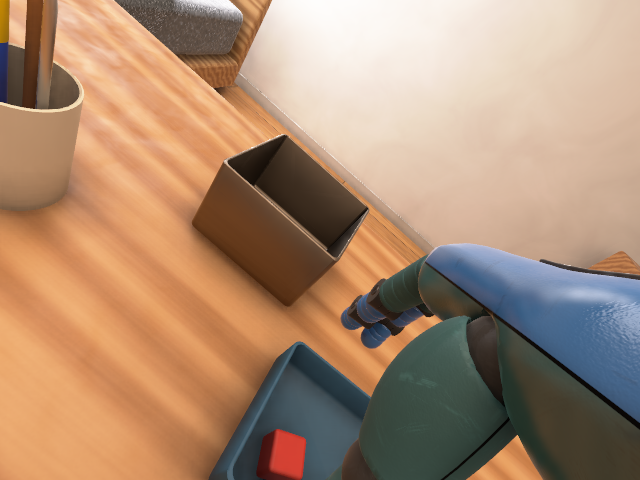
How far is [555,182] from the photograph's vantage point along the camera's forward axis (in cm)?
191.9

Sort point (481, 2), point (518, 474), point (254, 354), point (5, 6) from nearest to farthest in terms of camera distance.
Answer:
point (5, 6) < point (254, 354) < point (518, 474) < point (481, 2)

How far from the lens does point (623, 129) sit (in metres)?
1.703

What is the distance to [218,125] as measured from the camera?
0.465 m

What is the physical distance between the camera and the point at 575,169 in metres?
1.855

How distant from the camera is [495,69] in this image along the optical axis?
5.839ft

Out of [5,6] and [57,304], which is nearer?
[5,6]

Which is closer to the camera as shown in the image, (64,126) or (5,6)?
(5,6)

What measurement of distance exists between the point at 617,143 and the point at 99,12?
2.253 metres

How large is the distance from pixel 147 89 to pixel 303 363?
0.385 meters

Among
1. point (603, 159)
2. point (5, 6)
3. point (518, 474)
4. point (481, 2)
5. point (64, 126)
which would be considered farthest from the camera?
point (603, 159)

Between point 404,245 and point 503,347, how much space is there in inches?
90.05

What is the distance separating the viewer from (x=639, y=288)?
5.8 cm

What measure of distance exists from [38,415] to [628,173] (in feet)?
8.009

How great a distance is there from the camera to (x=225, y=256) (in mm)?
330

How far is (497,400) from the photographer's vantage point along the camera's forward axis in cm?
7.1

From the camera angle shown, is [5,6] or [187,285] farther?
[187,285]

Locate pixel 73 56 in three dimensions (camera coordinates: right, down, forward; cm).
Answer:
(-28.2, -21.0, 38.2)

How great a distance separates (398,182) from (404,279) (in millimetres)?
2197

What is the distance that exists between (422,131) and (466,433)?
2183mm

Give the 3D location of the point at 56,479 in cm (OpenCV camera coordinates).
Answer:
(-13.8, 12.5, 17.5)

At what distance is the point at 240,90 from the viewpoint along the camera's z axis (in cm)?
231.3

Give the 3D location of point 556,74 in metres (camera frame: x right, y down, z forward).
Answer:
(1.200, -0.840, 1.699)
